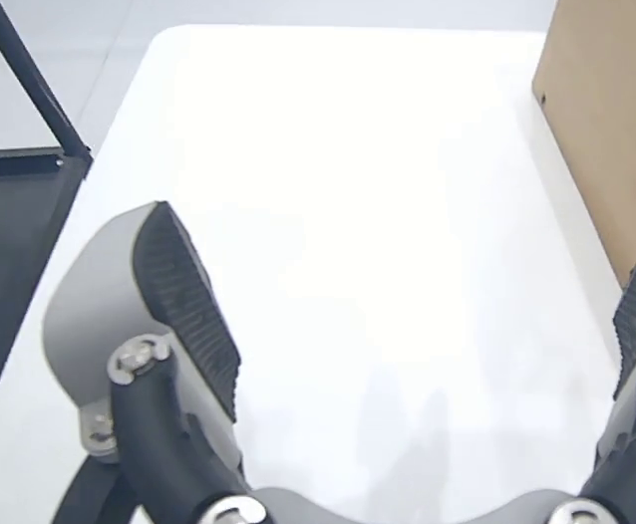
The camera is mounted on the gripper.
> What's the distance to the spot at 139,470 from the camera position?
about 8 cm
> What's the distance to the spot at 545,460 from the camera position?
about 25 cm
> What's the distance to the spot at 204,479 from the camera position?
about 8 cm
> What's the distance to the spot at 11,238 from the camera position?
about 63 cm
